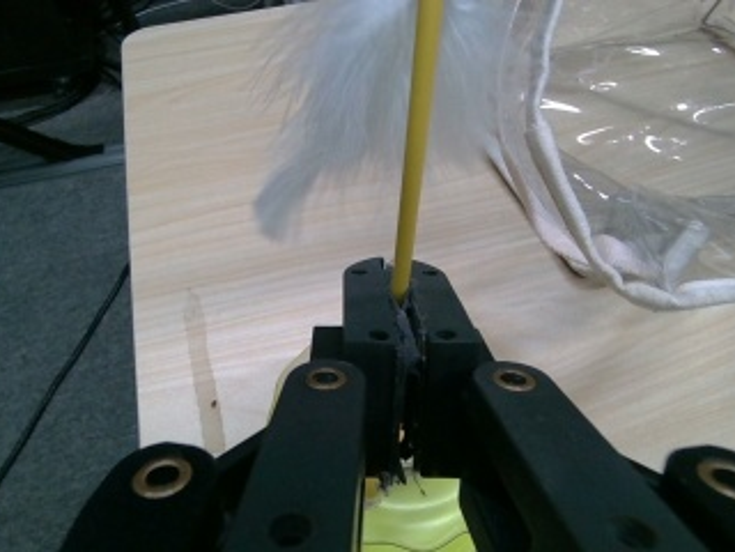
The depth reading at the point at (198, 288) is 26.4 centimeters.
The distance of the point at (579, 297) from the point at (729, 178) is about 14.7 centimeters.
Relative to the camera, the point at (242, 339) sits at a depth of 24.7 centimeters.
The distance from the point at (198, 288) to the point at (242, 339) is 4.1 centimeters.
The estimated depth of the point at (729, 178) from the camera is 32.1 centimeters.
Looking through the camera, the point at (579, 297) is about 26.7 centimeters away.
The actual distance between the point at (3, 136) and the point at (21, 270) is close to 33.7 centimeters.
